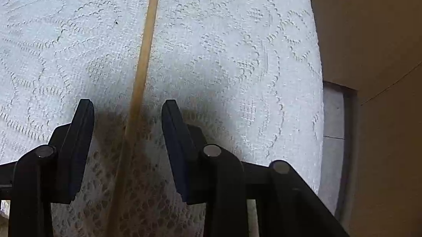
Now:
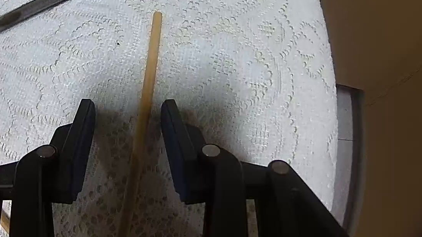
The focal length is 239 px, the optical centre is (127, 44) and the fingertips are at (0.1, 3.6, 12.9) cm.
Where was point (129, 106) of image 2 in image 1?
[125, 78]
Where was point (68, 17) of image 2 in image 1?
out of view
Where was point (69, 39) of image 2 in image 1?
[71, 18]
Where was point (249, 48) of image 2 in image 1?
[237, 31]
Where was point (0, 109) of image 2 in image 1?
[4, 81]
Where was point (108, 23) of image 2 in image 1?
[107, 5]
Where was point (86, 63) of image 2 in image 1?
[87, 39]
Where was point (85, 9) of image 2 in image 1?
out of view
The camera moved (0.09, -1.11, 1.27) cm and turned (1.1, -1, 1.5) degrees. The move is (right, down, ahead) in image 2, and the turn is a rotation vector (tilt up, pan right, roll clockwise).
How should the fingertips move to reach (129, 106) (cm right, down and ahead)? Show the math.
Same point in image 1: (125, 78)
Lens distortion: small
With the camera's turn undone = (125, 78) rotated by (-1.1, 1, -1.5) degrees = (130, 83)
Shift in y = 83 - 106 = -23 px
Pixels from centre = 83 - 44 = 39 px
Depth = (focal length * move down - pixels from centre * move ahead) / shift = (239 * (-1.11) - 39 * 1.27) / (-23) = (-265.29 - 49.53) / (-23) = -314.82 / (-23) = 13.7 cm
Right of the camera = (x - centre x) * depth / focal length = (129 - 127) * 13.7 / 239 = 0.1 cm
Down from the camera = (y - centre y) * depth / focal length = (106 - 44) * 13.7 / 239 = 3.6 cm
Offset = (right, down, depth) - fingertips = (0.1, 3.6, 13.7) - (0.1, 3.6, 12.9) = (0.0, 0.0, 0.8) cm
Would closing now pinch that exact spot? maybe
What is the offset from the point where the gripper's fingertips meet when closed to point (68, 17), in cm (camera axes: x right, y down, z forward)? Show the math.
Same point in image 1: out of view, so can't triangulate
Depth ≈ 16.7 cm
Right of the camera = (x - centre x) * depth / focal length = (68 - 127) * 16.7 / 239 = -4.1 cm
Down from the camera = (y - centre y) * depth / focal length = (17 - 44) * 16.7 / 239 = -1.9 cm
Offset = (right, down, depth) - fingertips = (-4.1, -1.9, 16.7) - (0.1, 3.6, 12.9) = (-4.2, -5.5, 3.8) cm
Would closing now pinch that exact spot? no
